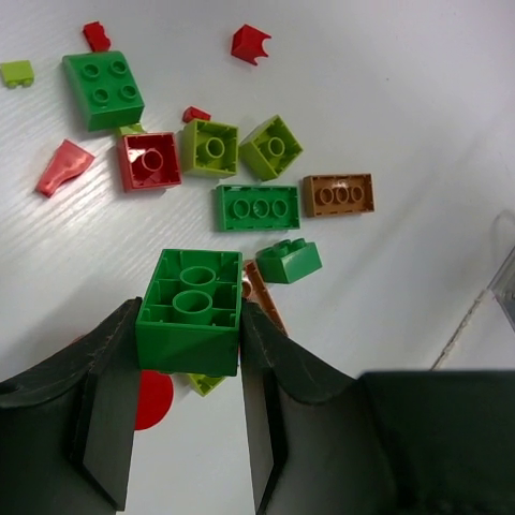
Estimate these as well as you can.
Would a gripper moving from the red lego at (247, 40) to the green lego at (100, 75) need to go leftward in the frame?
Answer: Yes
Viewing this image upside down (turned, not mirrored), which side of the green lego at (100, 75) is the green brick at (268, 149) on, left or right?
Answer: Left
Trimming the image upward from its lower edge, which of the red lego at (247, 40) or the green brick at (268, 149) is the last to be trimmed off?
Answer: The red lego
